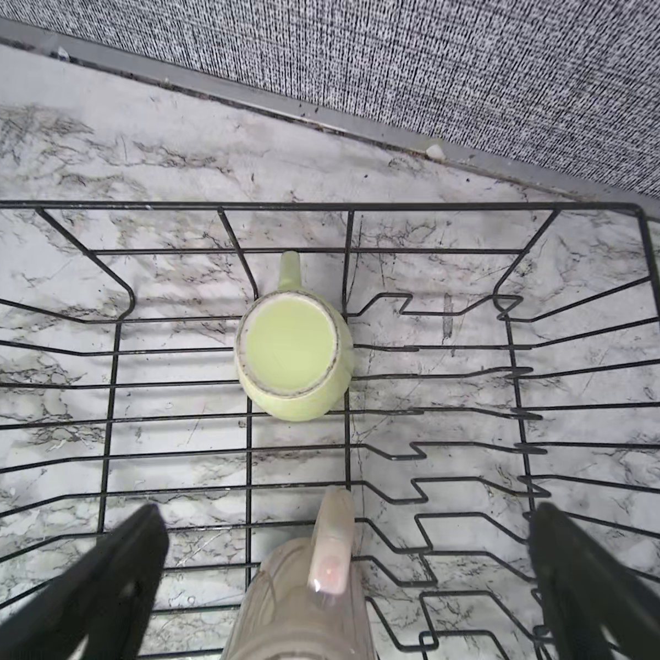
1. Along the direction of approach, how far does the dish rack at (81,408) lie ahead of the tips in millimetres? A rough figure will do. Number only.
186
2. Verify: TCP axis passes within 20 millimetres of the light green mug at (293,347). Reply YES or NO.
NO
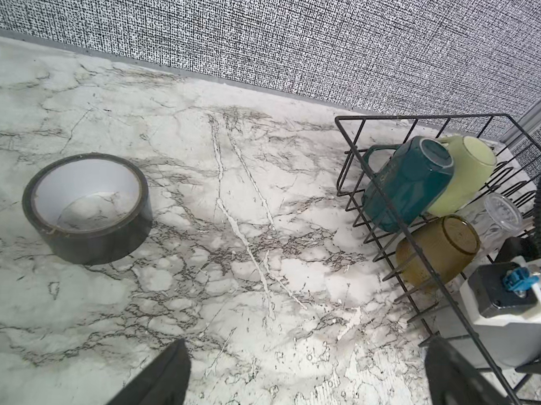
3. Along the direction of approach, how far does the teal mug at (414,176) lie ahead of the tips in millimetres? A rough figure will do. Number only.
238
